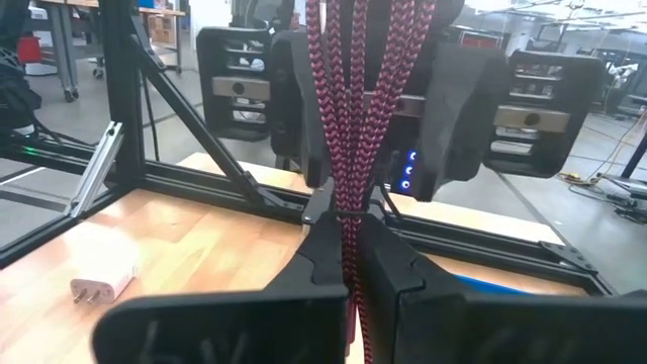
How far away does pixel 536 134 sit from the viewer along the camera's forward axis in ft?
0.533

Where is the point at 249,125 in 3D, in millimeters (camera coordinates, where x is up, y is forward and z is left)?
(30, 182, 40)

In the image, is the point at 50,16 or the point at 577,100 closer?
the point at 577,100

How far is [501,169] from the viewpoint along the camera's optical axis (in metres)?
0.171

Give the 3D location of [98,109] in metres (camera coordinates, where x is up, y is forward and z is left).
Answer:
(0.651, 3.047, 2.077)

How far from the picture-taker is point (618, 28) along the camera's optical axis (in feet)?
13.171

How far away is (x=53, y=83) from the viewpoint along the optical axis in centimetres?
357.1

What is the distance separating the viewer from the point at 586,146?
12.767 ft

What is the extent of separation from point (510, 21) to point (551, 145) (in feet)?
16.792

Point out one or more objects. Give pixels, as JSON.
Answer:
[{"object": "dark-red cord", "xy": [351, 197]}]

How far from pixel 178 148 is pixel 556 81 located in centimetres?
271.6

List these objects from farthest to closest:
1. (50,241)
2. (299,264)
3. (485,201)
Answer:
(485,201)
(50,241)
(299,264)

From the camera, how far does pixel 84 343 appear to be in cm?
28.8

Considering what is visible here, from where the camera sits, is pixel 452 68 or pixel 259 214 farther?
pixel 259 214

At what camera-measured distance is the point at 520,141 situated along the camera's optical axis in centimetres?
16.6

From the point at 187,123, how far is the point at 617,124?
5.260 meters

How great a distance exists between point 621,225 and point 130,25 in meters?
3.703

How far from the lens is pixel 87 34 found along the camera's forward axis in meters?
3.675
